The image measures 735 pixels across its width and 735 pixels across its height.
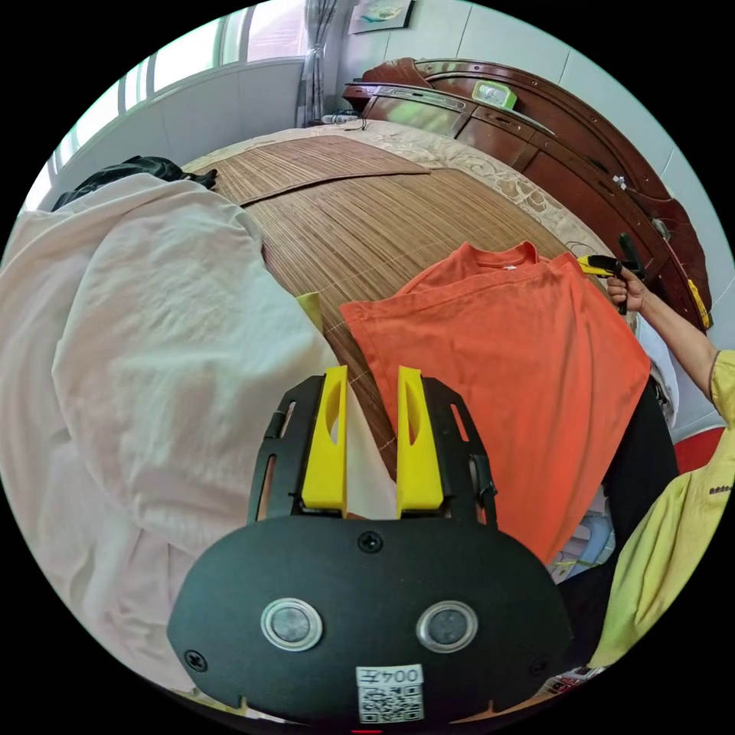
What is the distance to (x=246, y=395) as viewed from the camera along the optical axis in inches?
4.99

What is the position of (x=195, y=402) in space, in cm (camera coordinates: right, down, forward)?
(-10.3, 1.7, 10.3)

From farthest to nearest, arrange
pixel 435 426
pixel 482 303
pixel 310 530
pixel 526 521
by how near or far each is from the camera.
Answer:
pixel 482 303
pixel 526 521
pixel 435 426
pixel 310 530

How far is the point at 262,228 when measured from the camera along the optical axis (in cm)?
28.4

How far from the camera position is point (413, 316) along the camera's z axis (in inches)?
9.12

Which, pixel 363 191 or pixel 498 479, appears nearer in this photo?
pixel 498 479

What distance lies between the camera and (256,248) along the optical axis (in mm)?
236

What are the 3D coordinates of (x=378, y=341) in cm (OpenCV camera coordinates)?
(0.9, -3.1, 20.6)

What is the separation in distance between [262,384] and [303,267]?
19.4cm

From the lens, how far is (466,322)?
241 mm

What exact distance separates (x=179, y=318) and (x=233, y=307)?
0.053m

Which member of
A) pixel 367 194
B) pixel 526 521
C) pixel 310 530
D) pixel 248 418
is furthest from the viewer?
pixel 367 194

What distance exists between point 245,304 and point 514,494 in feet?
1.059

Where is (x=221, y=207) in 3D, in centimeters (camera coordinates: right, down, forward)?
(-21.5, -24.3, 21.1)

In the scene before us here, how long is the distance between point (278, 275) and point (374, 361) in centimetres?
17.9

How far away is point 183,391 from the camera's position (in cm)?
9.8

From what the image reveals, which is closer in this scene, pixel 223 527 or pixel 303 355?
pixel 223 527

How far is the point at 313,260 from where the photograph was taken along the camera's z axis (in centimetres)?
26.6

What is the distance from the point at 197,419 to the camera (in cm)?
10.1

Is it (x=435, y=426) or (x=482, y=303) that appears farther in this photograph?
(x=482, y=303)

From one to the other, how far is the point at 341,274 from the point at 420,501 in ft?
0.879

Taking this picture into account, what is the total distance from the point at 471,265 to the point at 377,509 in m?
0.335

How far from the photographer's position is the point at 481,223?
1.243 feet
